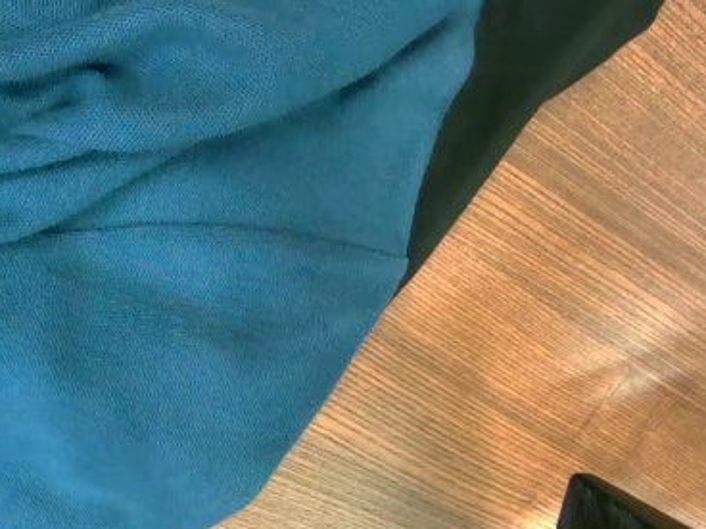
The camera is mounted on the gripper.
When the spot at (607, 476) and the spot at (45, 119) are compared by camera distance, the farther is the spot at (607, 476).
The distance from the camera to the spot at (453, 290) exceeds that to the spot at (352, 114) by 6 centimeters.
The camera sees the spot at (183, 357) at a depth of 19 centimeters.
